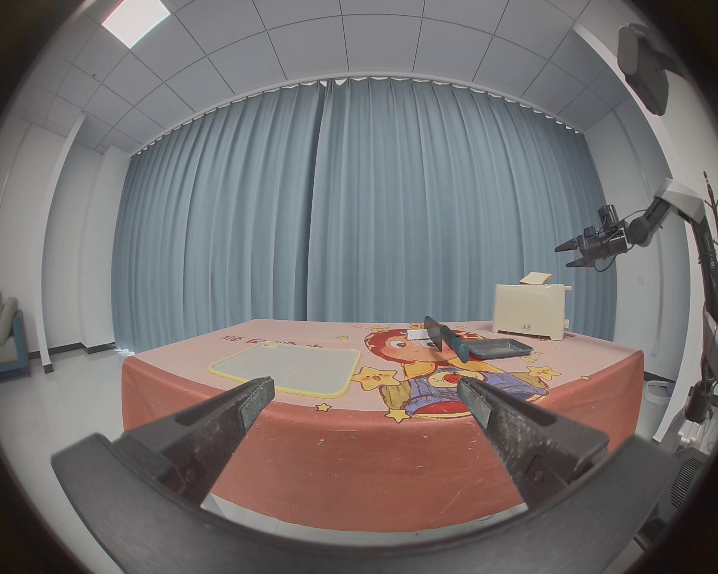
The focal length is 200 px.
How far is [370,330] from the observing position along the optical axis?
0.647 metres

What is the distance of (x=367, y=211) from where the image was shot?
127.8 centimetres

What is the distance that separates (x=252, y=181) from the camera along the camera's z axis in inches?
52.04

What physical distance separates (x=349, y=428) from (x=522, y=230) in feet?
5.694

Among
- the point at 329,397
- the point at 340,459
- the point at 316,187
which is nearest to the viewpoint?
the point at 340,459

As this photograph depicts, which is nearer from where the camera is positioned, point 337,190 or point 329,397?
point 329,397

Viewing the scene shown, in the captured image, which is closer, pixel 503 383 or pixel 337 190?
pixel 503 383

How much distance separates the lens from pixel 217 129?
1367 millimetres

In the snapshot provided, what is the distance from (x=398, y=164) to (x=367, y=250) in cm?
68.3

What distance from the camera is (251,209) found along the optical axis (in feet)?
4.314

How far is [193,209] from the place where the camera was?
4.458 ft

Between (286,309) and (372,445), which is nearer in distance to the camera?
(372,445)

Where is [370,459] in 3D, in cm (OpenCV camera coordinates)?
(1.3, 20.1, 18.0)

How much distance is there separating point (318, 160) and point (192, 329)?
1736mm

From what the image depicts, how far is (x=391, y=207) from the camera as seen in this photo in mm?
1273

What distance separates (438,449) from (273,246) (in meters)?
1.382

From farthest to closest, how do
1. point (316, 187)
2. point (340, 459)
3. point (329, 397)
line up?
point (316, 187) > point (329, 397) > point (340, 459)

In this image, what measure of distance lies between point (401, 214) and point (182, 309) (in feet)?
6.487

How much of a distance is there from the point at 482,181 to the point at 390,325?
53.27 inches

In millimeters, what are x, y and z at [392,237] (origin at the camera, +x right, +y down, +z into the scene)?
(227, -326, 1273)

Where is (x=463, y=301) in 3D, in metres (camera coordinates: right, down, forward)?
(0.724, 0.105, 1.242)

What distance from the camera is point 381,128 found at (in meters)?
1.290

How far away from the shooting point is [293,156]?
1307 millimetres
